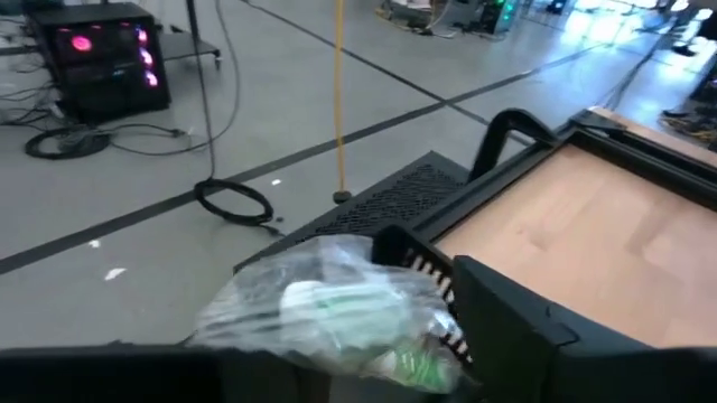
Say how far the tool tip is from the black basket seen at [399, 251].
Options: 0.111 m | 0.066 m | 0.039 m
Answer:
0.111 m
